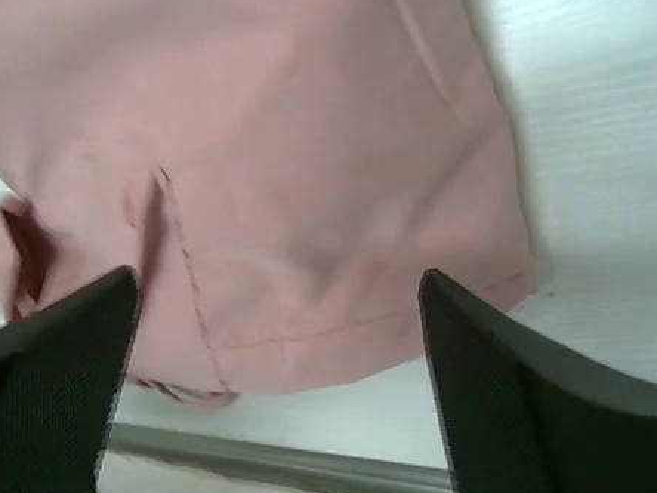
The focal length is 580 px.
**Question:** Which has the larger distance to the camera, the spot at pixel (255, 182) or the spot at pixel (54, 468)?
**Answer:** the spot at pixel (255, 182)

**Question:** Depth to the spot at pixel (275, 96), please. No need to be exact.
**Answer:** about 20 cm

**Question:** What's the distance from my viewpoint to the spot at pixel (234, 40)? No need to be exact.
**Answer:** about 20 cm

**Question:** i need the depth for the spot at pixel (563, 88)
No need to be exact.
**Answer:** about 23 cm

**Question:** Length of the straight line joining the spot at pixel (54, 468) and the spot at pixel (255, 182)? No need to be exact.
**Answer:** about 14 cm

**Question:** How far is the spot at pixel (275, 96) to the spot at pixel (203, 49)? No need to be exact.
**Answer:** about 4 cm

